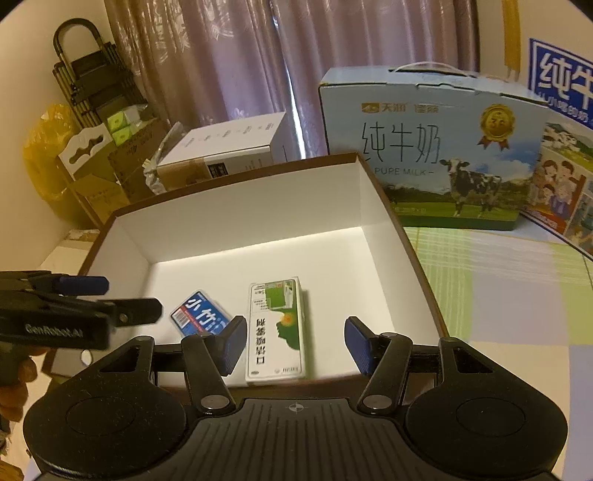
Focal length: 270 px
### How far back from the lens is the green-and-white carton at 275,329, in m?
0.266 metres.

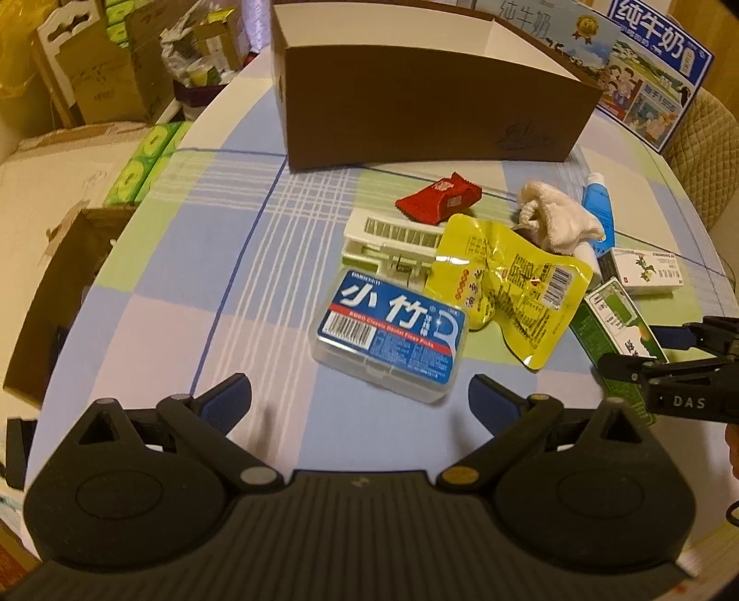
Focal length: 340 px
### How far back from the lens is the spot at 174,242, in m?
0.245 metres.

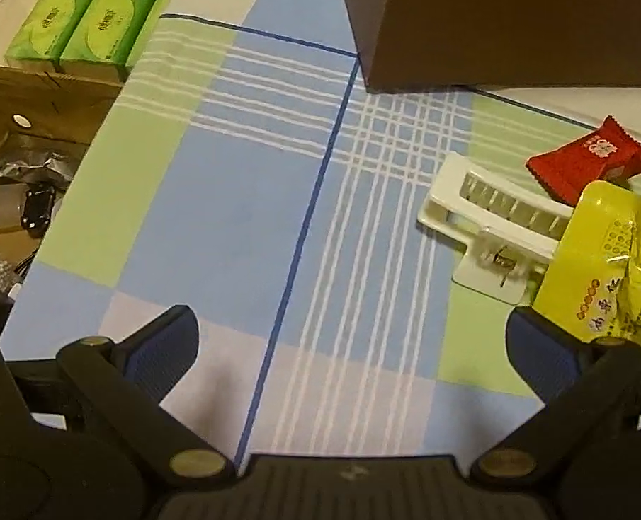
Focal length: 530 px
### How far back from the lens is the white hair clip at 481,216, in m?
0.229 metres.

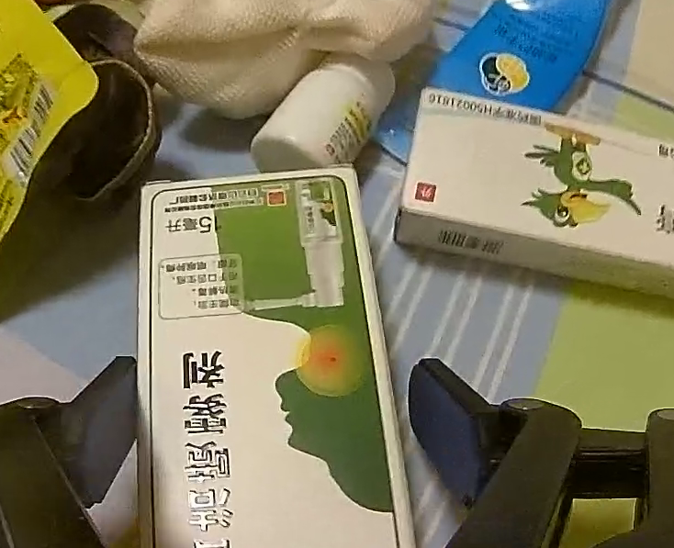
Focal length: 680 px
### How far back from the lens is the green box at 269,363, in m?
0.133 metres.

